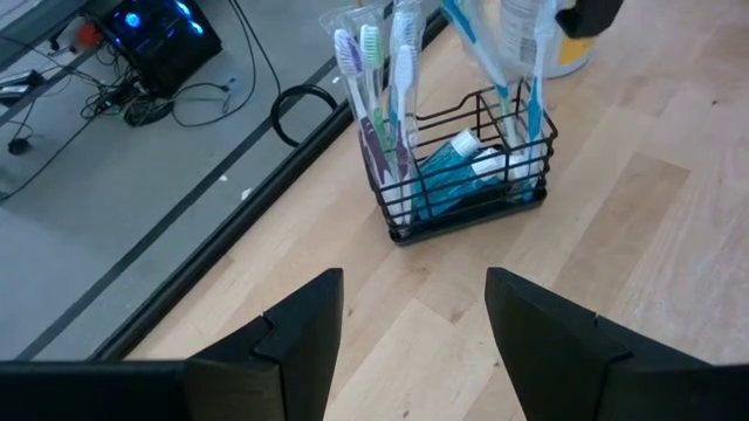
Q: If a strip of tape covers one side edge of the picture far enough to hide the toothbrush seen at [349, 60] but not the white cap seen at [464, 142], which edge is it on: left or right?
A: left
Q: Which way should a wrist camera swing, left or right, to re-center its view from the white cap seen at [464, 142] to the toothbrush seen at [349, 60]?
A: left
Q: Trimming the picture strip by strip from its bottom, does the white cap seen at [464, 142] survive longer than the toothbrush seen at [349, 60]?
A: no
